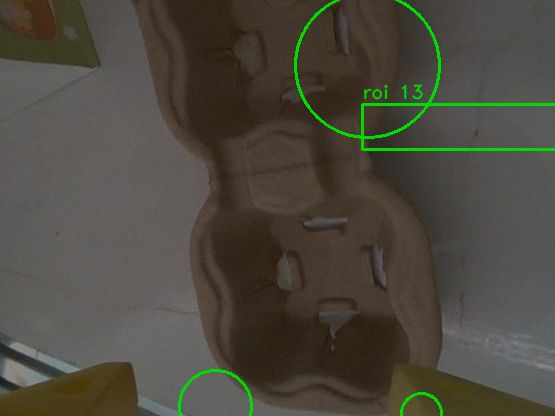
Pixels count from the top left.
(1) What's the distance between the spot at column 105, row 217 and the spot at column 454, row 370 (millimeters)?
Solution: Roughly 210 millimetres in a straight line.
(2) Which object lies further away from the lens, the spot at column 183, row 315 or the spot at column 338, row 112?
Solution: The spot at column 183, row 315 is further.
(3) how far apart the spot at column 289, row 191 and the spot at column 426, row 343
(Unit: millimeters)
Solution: Roughly 78 millimetres in a straight line.
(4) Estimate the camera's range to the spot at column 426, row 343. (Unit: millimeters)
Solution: 182 millimetres.
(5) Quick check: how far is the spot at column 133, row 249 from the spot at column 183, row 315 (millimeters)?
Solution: Straight line: 50 millimetres.
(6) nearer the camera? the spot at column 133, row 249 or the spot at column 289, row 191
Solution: The spot at column 289, row 191 is nearer.
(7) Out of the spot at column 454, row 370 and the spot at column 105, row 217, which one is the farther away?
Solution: Probably the spot at column 105, row 217.
